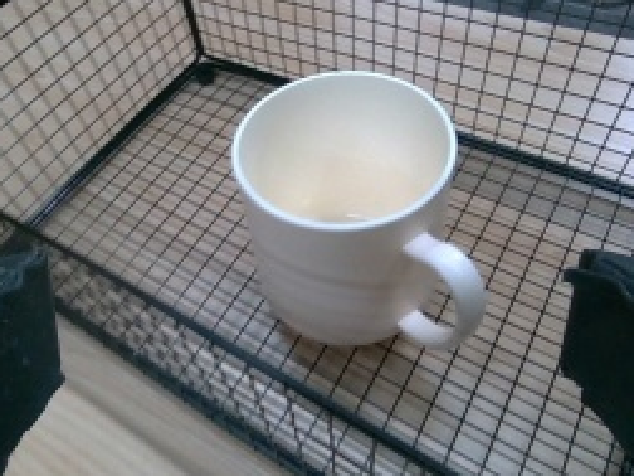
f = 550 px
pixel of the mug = column 353, row 202
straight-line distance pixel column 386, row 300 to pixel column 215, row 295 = 0.103 metres
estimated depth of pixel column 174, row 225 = 0.307 metres
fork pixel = Not visible
